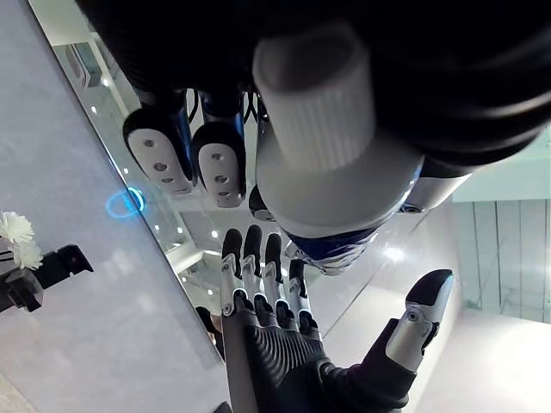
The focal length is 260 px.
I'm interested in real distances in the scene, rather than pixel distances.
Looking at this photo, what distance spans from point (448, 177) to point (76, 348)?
1.763 feet

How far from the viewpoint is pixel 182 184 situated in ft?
0.370

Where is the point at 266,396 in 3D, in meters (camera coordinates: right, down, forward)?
(-0.007, 0.083, 0.116)

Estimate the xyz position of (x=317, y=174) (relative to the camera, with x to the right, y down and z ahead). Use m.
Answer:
(0.009, -0.010, 0.065)

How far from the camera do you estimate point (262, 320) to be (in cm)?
16.0

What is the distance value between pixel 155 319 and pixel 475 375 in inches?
65.61

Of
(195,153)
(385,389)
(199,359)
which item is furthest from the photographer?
(199,359)

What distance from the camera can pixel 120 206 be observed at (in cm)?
44.3

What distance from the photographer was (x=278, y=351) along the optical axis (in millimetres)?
137

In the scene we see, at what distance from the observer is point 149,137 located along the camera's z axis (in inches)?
3.46

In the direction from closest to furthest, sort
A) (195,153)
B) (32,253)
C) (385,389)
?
(195,153) < (385,389) < (32,253)

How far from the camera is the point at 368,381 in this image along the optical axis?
0.428 feet

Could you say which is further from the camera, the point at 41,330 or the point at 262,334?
the point at 41,330

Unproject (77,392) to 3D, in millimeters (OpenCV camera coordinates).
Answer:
(-317, 280, 394)

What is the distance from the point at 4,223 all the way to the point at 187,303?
302 millimetres

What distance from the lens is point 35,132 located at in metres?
0.372

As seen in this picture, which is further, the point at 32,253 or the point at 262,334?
the point at 32,253

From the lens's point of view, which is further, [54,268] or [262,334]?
[54,268]

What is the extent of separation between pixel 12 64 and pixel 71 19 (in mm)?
114

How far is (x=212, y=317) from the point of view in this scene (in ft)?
1.803

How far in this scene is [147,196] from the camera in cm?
47.2

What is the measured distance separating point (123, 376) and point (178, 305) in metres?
0.137

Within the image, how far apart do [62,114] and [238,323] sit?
0.451m
